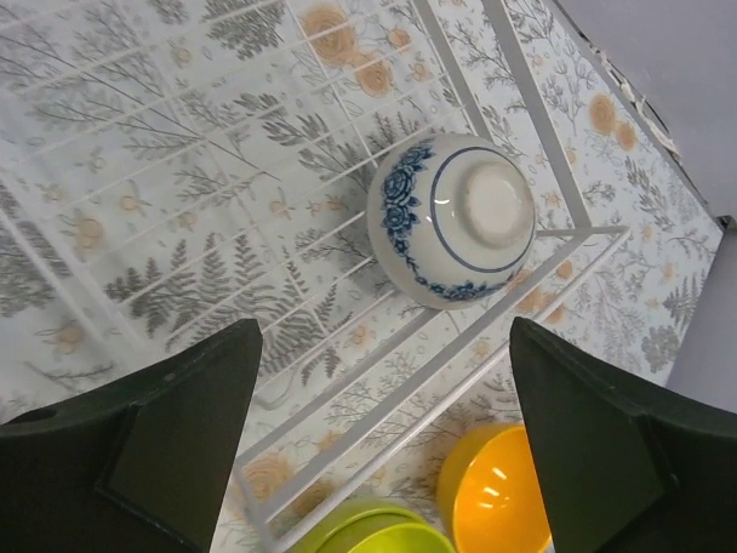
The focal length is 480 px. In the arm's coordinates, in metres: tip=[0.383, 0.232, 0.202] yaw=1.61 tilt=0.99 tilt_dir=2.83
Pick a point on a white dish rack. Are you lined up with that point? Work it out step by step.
White dish rack: pixel (90, 295)
Spot straight below the gripper: (255, 302)
Error right in the image ≈ -0.094 m
Error up in the image ≈ 0.006 m
Image right, in the arm's axes = (cos(yaw), sin(yaw)) = (cos(1.61), sin(1.61)) = (-0.039, 0.999)
Image up, in the arm's axes = (-sin(yaw), cos(yaw)) = (-0.999, -0.039)
Move = error right × image right + error up × image up = -0.094 × (-0.039, 0.999) + 0.006 × (-0.999, -0.039) = (-0.002, -0.094) m
New position = tip + move = (0.383, 0.232) + (-0.002, -0.094) = (0.381, 0.138) m
Length of the move = √((-0.002)² + (-0.094)²) = 0.094 m
Lined up (within 0.02 m)? 0.094 ≥ 0.02, so no
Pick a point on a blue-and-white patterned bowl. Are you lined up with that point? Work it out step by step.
Blue-and-white patterned bowl: pixel (451, 210)
Spot straight below the gripper: (255, 302)
Error right in the image ≈ 0.084 m
Error up in the image ≈ 0.055 m
Image right, in the arm's axes = (cos(yaw), sin(yaw)) = (cos(1.61), sin(1.61)) = (-0.039, 0.999)
Image up, in the arm's axes = (-sin(yaw), cos(yaw)) = (-0.999, -0.039)
Move = error right × image right + error up × image up = 0.084 × (-0.039, 0.999) + 0.055 × (-0.999, -0.039) = (-0.058, 0.082) m
New position = tip + move = (0.383, 0.232) + (-0.058, 0.082) = (0.325, 0.314) m
Length of the move = √((-0.058)² + 0.082²) = 0.100 m
Lined up (within 0.02 m)? 0.100 ≥ 0.02, so no
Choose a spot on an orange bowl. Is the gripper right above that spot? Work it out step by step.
Orange bowl: pixel (489, 495)
Spot straight below the gripper: (255, 302)
Error right in the image ≈ 0.185 m
Error up in the image ≈ -0.158 m
Image right, in the arm's axes = (cos(yaw), sin(yaw)) = (cos(1.61), sin(1.61)) = (-0.039, 0.999)
Image up, in the arm's axes = (-sin(yaw), cos(yaw)) = (-0.999, -0.039)
Move = error right × image right + error up × image up = 0.185 × (-0.039, 0.999) + (-0.158) × (-0.999, -0.039) = (0.151, 0.191) m
New position = tip + move = (0.383, 0.232) + (0.151, 0.191) = (0.534, 0.423) m
Length of the move = √(0.151² + 0.191²) = 0.243 m
Lined up (within 0.02 m)? 0.243 ≥ 0.02, so no
